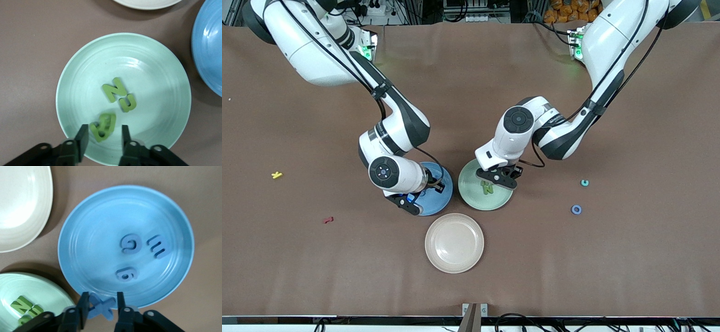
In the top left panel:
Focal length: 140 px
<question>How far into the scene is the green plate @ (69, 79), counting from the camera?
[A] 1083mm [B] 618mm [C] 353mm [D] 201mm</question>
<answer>[D]</answer>
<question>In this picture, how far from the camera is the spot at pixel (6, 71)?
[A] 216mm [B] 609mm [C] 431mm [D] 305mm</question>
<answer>[A]</answer>
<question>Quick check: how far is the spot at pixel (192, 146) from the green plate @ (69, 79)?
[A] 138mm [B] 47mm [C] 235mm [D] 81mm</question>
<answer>[C]</answer>
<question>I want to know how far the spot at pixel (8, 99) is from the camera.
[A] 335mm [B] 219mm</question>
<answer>[B]</answer>
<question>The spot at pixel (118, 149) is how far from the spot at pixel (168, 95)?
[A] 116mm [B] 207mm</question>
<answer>[A]</answer>
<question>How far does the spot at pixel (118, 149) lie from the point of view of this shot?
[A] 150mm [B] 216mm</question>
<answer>[B]</answer>
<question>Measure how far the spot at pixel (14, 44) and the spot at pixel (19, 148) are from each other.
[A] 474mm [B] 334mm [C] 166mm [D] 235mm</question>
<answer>[C]</answer>
